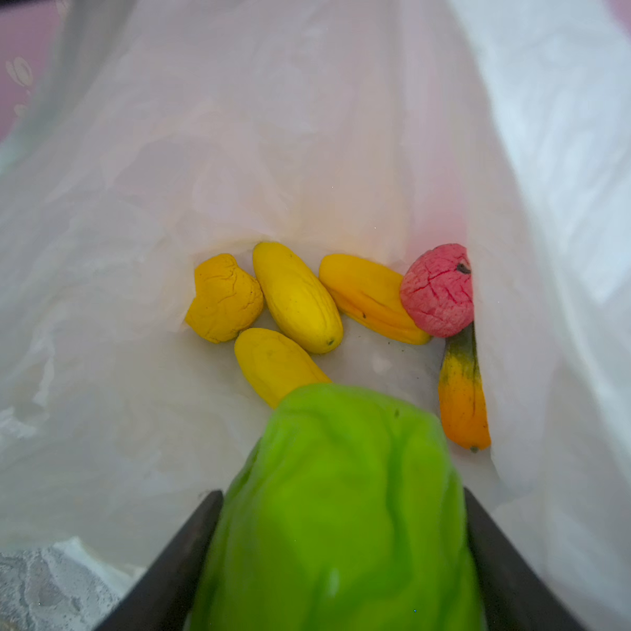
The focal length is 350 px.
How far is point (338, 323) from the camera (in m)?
0.324
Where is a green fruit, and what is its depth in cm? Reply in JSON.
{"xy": [340, 546], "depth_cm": 6.3}
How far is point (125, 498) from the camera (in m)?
0.259
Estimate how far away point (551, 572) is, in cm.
12.2
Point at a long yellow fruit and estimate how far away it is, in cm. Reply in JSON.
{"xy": [360, 283], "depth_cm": 32.8}
